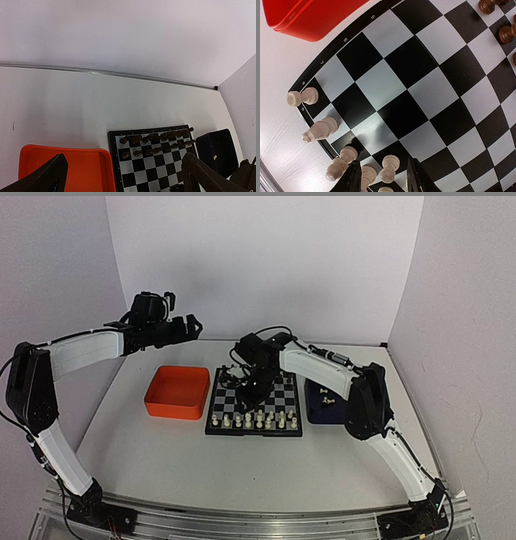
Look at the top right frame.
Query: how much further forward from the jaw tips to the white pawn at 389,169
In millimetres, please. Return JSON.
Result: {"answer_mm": 6}
